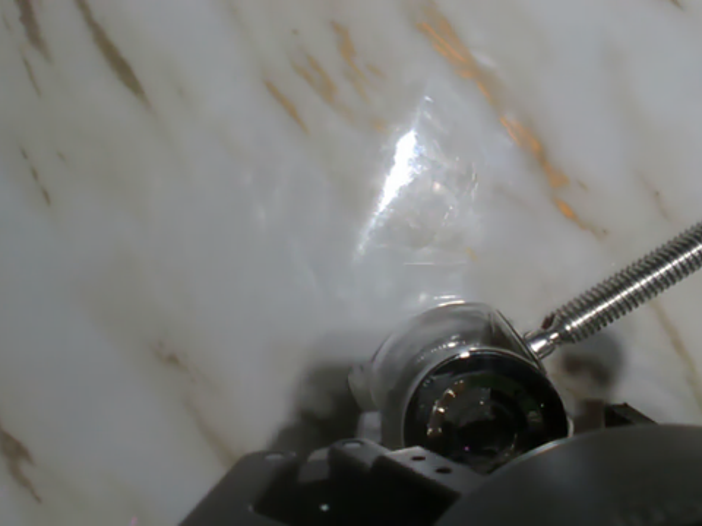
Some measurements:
need distance the spot at pixel (78, 212) to the spot at pixel (613, 190)
Give it in centimetres. No need to be exact.
The direct distance between the spot at pixel (78, 212) and the spot at pixel (613, 190) works out to 24 cm.
Please tell me the depth of the spot at pixel (299, 133) as seen from the camera. Give it in centimetres. No need to be exact.
From the viewpoint of this photo, the spot at pixel (299, 133) is 30 cm away.
distance from the spot at pixel (48, 101) to the spot at pixel (426, 259)? Give it in centimetres. No need to be exact.
A string stretched from the spot at pixel (48, 101) to the spot at pixel (426, 259) would measure 18 cm.
How far apart, point to point, are the spot at pixel (299, 133) and the spot at pixel (556, 257)? Give it in centimetres. No need to be exact.
The distance separating the spot at pixel (299, 133) and the spot at pixel (556, 257) is roughly 13 cm.
What distance separates the spot at pixel (426, 259) from the camera? Give it in centimetres. No need to be exact.
The camera's distance to the spot at pixel (426, 259) comes out to 29 cm.
